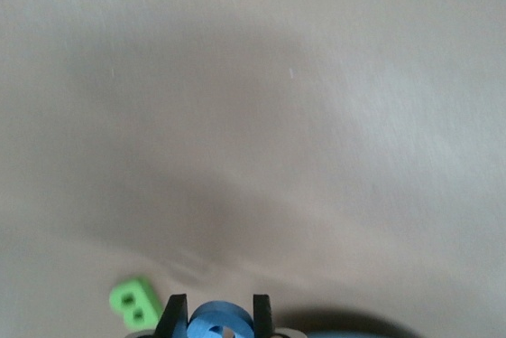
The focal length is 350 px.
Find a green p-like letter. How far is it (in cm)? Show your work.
Position in the image: (134, 299)
Opposite edges: (122, 314), (156, 294)
Size in pixels = √((156 - 122)² + (314 - 294)²) = 39 px
Real size ≈ 2.4 cm
Depth = focal length · real size / size in pixels = 350 · 2.4 / 39 = 21.5 cm
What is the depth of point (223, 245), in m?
0.20
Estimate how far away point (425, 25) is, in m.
0.16
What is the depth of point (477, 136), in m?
0.17
